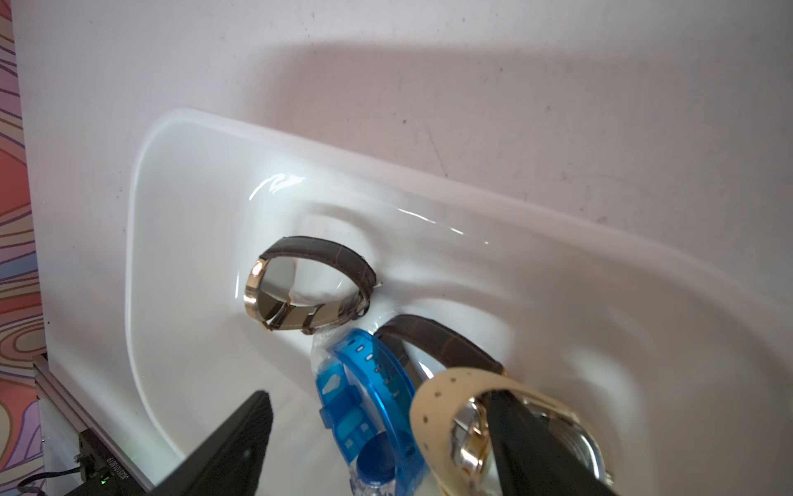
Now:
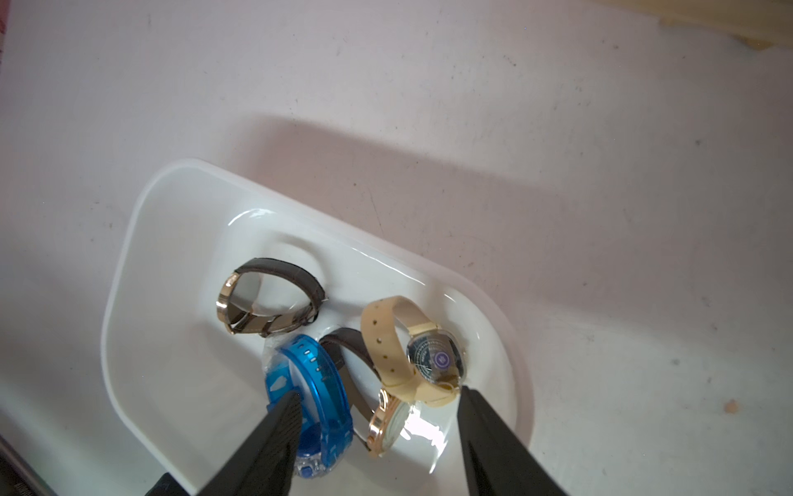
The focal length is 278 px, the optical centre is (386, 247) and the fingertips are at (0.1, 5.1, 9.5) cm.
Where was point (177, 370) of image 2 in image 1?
[217, 373]
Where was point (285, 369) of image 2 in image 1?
[338, 367]
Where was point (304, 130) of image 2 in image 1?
[328, 55]
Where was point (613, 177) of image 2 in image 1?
out of view
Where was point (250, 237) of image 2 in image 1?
[278, 210]
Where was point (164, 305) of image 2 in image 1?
[193, 299]
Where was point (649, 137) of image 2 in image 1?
out of view
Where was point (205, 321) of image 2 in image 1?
[240, 313]
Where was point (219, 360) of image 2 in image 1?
[262, 357]
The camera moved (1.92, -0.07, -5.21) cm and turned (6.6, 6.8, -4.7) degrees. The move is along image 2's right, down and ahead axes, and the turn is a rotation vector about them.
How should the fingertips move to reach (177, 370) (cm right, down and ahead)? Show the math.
In image 1: (217, 373)
Lens distortion: small
Without the rotation = (217, 373) rotated by (-6.6, -6.8, 4.7) degrees = (142, 410)
Disparity in y = 410 - 370 = 40 px
Pixels from centre = 410 - 247 = 163 px
Depth = (focal length * move down - pixels from centre * move ahead) / disparity = (278 * (-0.07) - 163 * (-5.21)) / 40 = (-19.46 - (-849.23)) / 40 = 829.77 / 40 = 20.7 cm
Right of the camera: about -15.6 cm
Down from the camera: about 8.6 cm
From the fingertips = (right, down, depth) - fingertips = (-15.6, 8.6, 20.7) - (0.1, 5.1, 9.5) = (-15.7, 3.5, 11.2) cm
Between the fingers? no
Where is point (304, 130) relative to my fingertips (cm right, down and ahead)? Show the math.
In image 1: (328, 55)
Lens distortion: small
Without the rotation = (328, 55) rotated by (-6.6, -6.8, 4.7) degrees = (312, 89)
Disparity in y = 89 - 130 = -41 px
Pixels from centre = 89 - 247 = -158 px
Depth = (focal length * move down - pixels from centre * move ahead) / disparity = (278 * (-0.07) - (-158) * (-5.21)) / (-41) = (-19.46 - 823.18) / (-41) = -842.64 / (-41) = 20.6 cm
Right of the camera: about -6.1 cm
Down from the camera: about -8.0 cm
From the fingertips = (right, down, depth) - fingertips = (-6.1, -8.0, 20.6) - (0.1, 5.1, 9.5) = (-6.2, -13.1, 11.1) cm
Between the fingers? no
